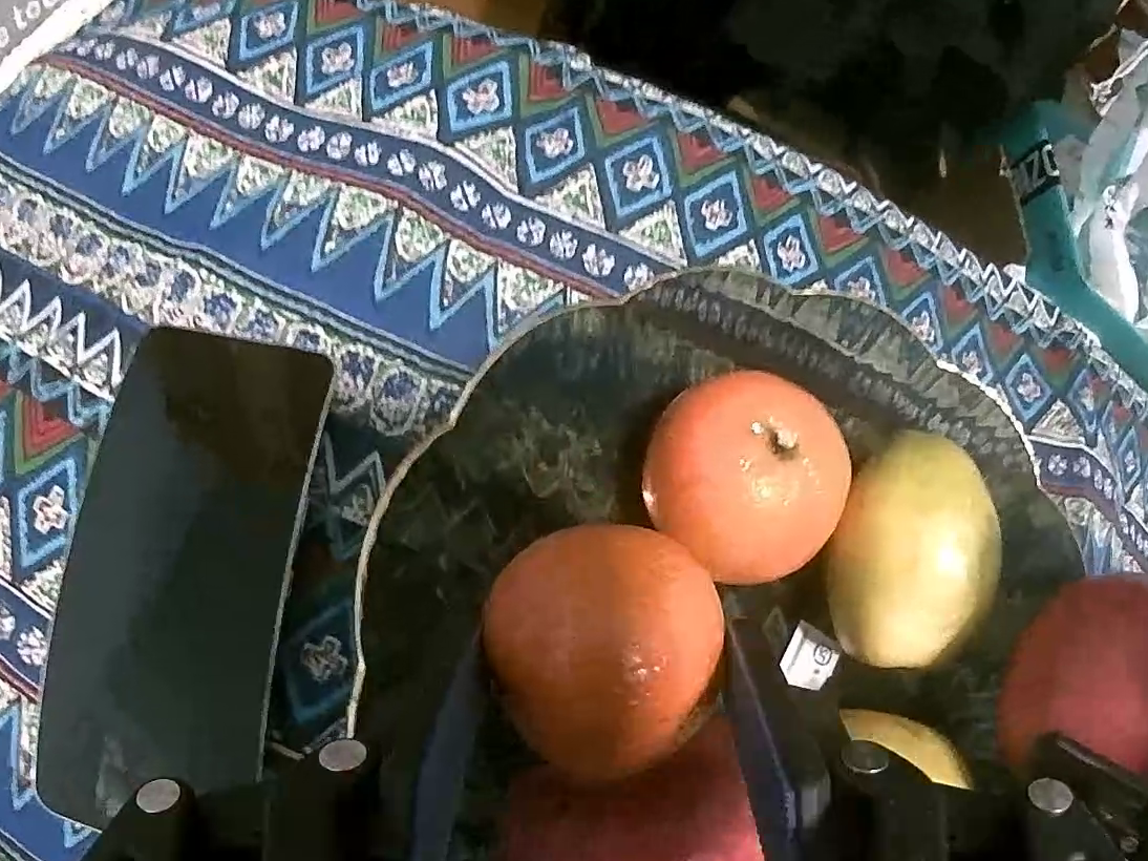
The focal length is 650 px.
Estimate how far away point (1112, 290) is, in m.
0.422
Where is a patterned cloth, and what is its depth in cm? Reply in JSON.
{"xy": [368, 182], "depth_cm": 20.7}
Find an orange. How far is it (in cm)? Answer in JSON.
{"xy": [747, 457], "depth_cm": 16.8}
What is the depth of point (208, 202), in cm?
18.9
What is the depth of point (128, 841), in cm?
5.3
